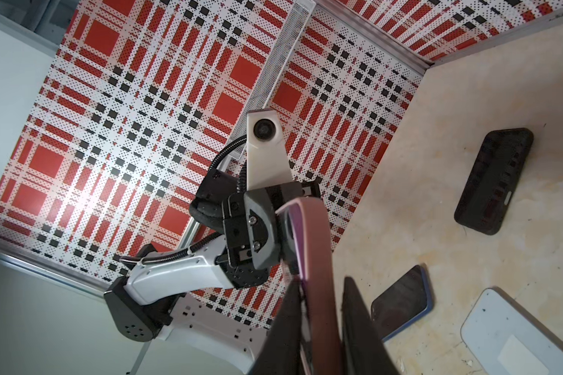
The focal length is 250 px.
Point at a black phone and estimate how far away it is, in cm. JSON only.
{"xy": [403, 303], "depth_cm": 41.7}
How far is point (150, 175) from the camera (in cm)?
75.1
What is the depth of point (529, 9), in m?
0.476
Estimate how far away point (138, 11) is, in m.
0.700
